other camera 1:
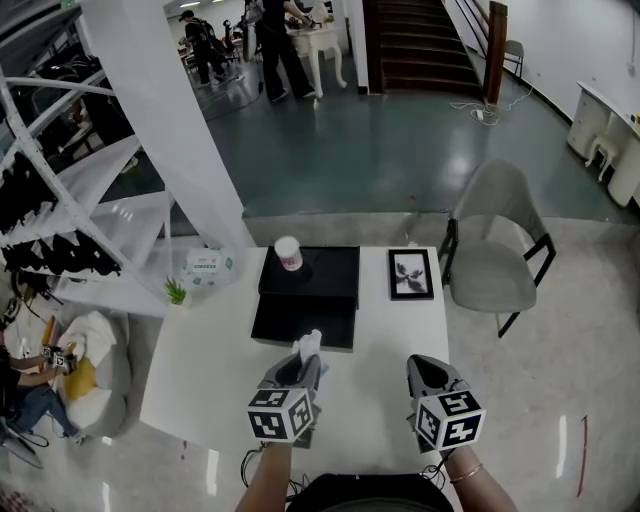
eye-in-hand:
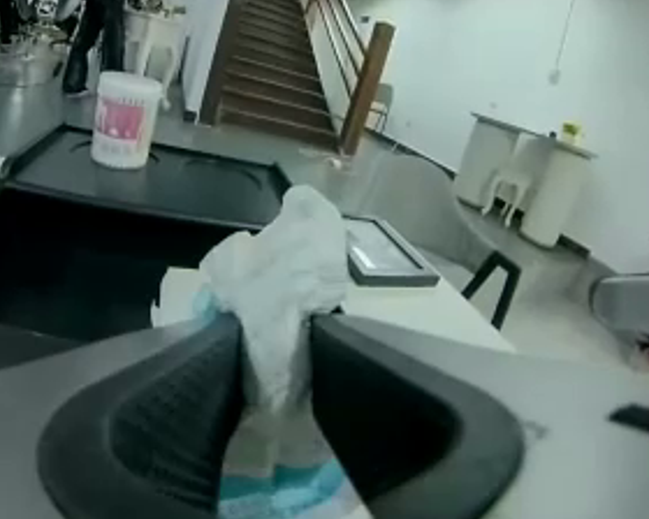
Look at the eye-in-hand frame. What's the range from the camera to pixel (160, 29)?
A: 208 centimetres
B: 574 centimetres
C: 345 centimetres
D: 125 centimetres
A
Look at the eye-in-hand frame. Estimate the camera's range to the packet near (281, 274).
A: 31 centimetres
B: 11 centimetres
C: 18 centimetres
B
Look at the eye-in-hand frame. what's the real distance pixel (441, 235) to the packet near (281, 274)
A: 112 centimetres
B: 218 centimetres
A
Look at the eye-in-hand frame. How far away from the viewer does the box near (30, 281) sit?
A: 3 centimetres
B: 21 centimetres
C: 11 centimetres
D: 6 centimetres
B
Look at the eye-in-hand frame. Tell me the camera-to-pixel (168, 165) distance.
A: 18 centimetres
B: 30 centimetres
B
